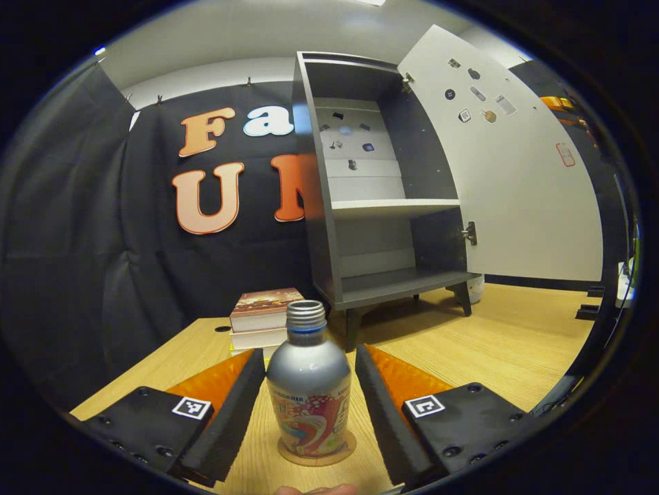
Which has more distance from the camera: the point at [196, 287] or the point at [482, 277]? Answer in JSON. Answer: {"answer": "point at [196, 287]"}
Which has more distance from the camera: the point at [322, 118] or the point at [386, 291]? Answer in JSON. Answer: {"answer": "point at [322, 118]"}
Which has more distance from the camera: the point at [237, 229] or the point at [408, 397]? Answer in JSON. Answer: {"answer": "point at [237, 229]"}
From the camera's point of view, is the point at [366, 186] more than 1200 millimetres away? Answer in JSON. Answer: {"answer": false}
